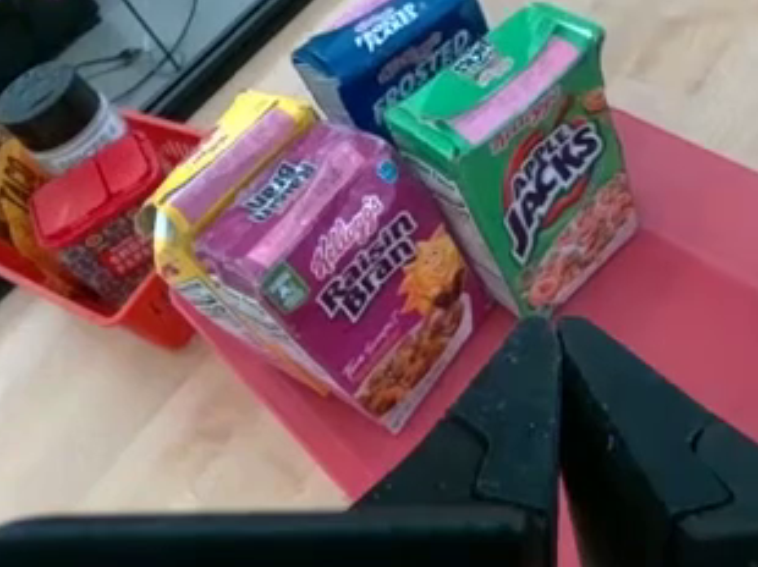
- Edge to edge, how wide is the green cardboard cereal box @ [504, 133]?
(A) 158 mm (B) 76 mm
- (B)
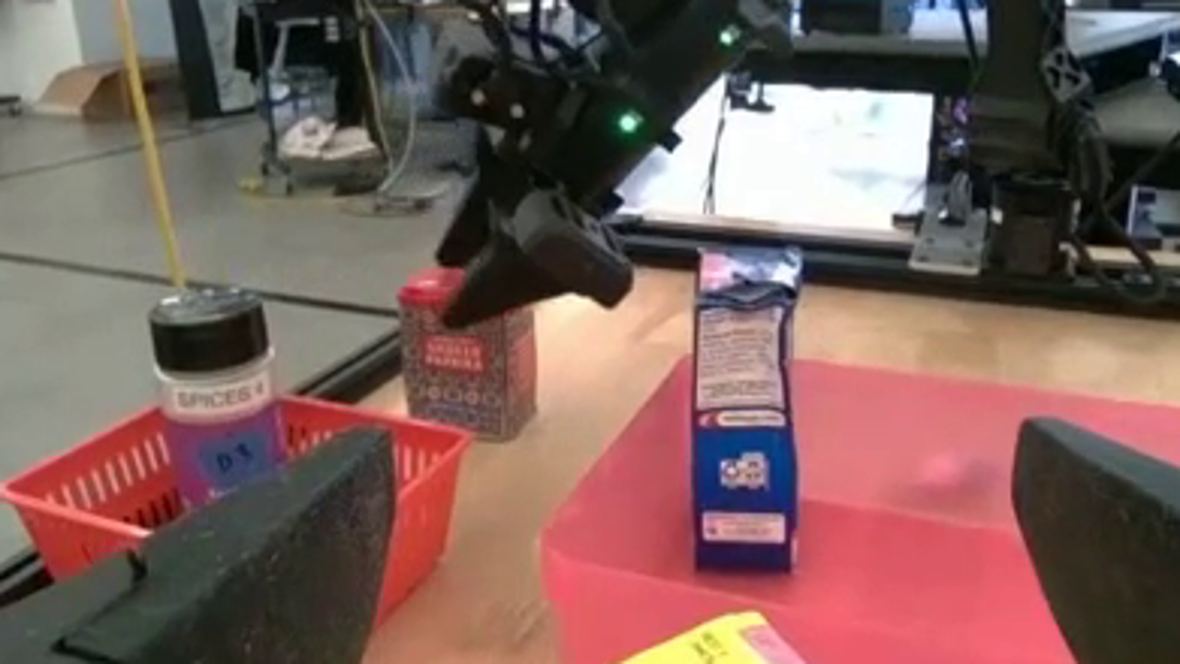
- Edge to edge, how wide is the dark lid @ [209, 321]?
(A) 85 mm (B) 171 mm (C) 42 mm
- (C)
